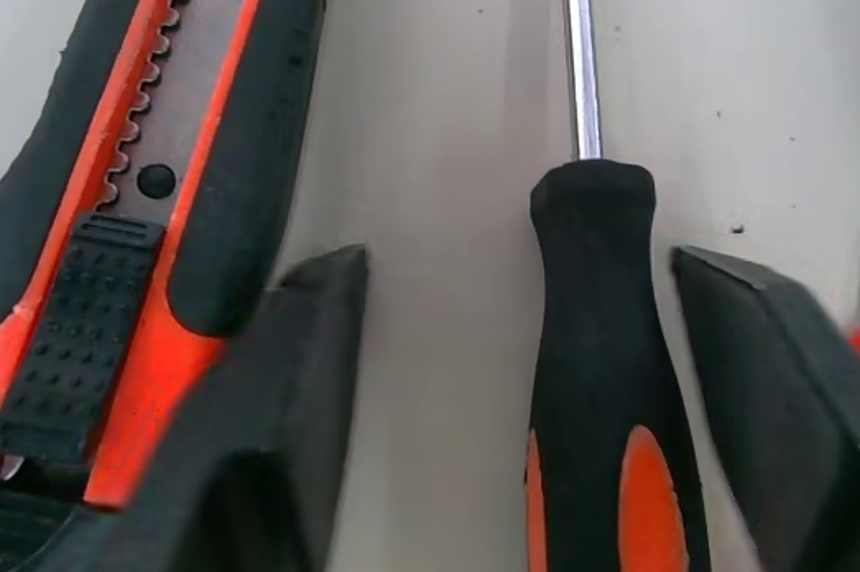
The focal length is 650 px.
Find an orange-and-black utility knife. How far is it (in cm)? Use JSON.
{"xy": [117, 253], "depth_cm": 8.3}
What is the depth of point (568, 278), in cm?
9.5
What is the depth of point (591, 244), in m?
0.096
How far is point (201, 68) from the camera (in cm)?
9.9
